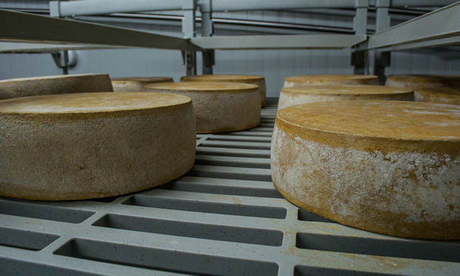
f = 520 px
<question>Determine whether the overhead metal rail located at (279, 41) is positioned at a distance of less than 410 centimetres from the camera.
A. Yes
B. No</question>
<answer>A.</answer>
